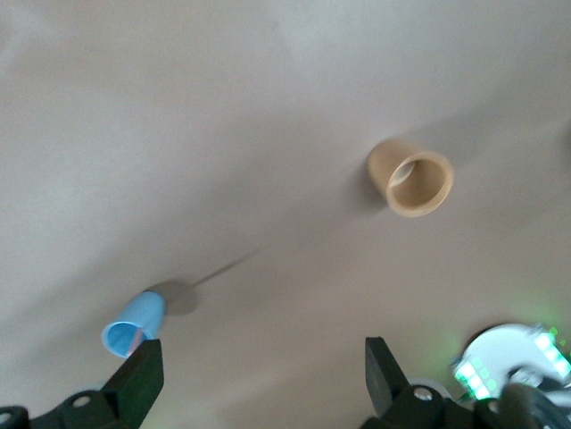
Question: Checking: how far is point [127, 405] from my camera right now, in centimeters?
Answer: 11.7 centimeters

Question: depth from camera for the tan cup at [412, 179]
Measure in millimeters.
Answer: 523 millimeters

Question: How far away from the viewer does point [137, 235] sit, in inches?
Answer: 23.7 inches

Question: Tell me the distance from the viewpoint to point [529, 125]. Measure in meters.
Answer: 0.527 meters

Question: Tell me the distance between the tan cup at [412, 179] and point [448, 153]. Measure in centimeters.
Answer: 8.2 centimeters

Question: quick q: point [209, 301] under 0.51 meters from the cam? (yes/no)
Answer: No

